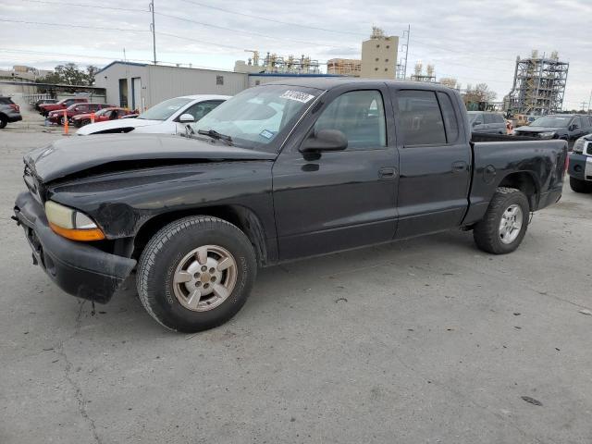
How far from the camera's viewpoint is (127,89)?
4584cm

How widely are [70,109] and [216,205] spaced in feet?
102

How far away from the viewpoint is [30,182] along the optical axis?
3.53 m

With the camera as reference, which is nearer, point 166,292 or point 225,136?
point 166,292

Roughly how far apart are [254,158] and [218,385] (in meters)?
1.55

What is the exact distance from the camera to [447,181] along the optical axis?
4477mm

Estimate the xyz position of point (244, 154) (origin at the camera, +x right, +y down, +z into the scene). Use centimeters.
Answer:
(-37, -48, 339)

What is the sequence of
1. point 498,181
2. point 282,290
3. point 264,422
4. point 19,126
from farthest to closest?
1. point 19,126
2. point 498,181
3. point 282,290
4. point 264,422

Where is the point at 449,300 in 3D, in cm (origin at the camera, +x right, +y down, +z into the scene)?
(130, 66, 404)

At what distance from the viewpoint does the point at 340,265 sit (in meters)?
4.77

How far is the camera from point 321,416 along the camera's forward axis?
2.49 meters

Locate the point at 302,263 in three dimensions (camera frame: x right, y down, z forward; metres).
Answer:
(0.06, 0.42, 4.83)

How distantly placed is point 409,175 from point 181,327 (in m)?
2.30

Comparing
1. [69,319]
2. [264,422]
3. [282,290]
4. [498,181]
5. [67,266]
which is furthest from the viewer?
[498,181]

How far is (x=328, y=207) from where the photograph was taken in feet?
12.3

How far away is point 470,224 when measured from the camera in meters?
4.99

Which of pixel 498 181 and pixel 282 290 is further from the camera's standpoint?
pixel 498 181

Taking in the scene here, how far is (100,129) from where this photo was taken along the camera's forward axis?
28.2 ft

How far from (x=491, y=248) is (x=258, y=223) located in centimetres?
300

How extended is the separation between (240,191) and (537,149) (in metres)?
3.74

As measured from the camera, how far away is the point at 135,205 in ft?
9.57

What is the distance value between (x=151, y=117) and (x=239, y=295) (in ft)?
23.2
